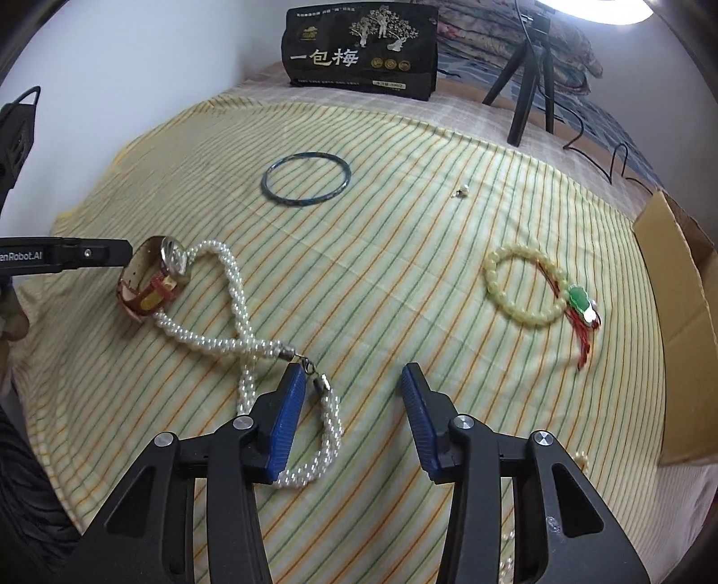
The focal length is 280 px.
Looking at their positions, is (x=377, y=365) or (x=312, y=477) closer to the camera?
(x=312, y=477)

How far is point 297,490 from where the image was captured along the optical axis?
98 mm

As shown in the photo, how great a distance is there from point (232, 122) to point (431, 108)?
0.824 ft

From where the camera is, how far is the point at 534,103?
1.370 feet

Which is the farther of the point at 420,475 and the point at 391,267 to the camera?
the point at 391,267

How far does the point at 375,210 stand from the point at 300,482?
6.41 inches

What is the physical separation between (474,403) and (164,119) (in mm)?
534

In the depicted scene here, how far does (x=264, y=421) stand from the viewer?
7.6 cm

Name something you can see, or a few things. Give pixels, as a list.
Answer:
- white wall (134,67)
- cardboard box (682,314)

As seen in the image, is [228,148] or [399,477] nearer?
[399,477]

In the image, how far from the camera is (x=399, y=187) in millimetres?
189

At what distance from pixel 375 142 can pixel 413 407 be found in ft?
0.733

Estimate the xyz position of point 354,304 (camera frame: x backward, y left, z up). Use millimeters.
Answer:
(-142, 0, -3)

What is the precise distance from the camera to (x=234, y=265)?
0.156 metres

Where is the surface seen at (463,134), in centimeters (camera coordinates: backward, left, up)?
(-23.3, -11.4, 16.9)

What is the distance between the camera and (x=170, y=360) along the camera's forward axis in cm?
12.9

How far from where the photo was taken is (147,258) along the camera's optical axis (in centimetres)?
15.9

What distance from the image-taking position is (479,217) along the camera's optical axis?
17.4 cm
